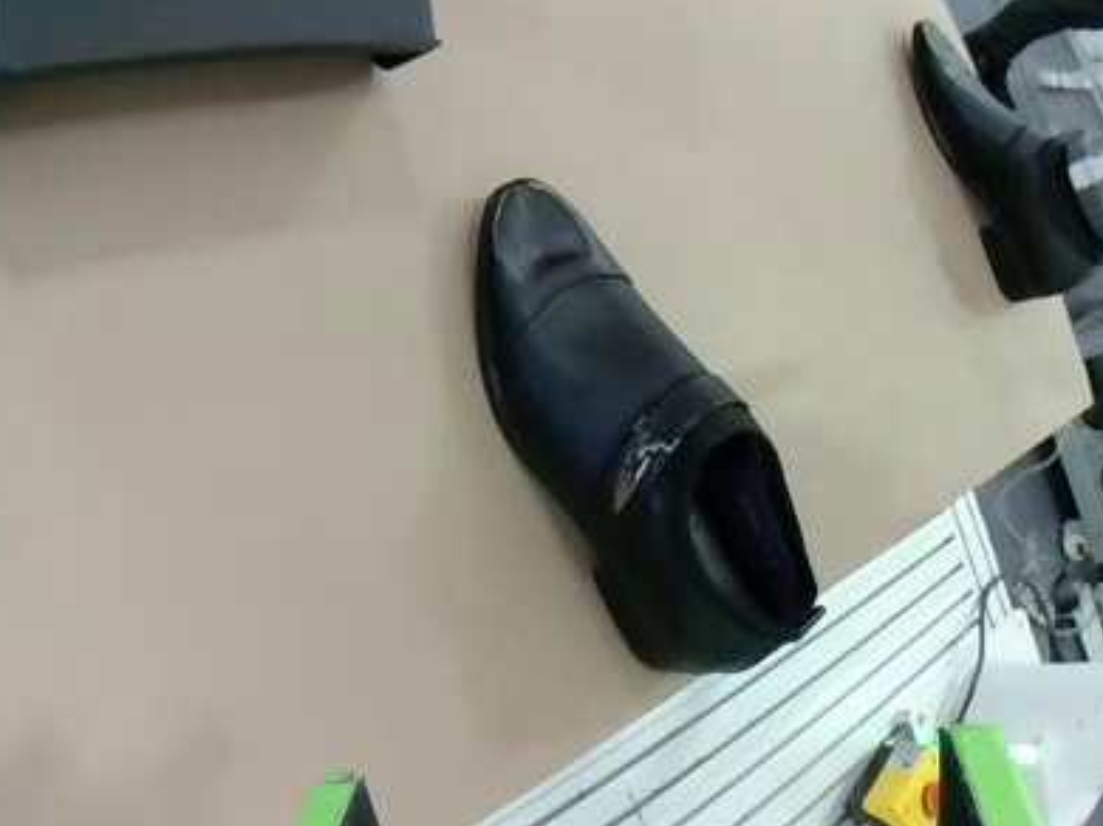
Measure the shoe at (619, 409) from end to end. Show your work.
Physical size ≈ 26.9 cm
Edges: (491, 196), (765, 652)
Size in the image = √((765 − 491)² + (652 − 196)²) = 532 px
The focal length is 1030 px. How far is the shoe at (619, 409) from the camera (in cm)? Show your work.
Depth = focal length × physical size ÷ size in the image = 1030 × 26.9 ÷ 532 = 52.1 cm
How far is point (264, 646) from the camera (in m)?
0.415
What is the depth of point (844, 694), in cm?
85.6
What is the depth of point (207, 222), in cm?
42.8
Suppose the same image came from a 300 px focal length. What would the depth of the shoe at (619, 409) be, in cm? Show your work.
Depth = focal length × physical size ÷ size in the image = 300 × 26.9 ÷ 532 = 15.2 cm
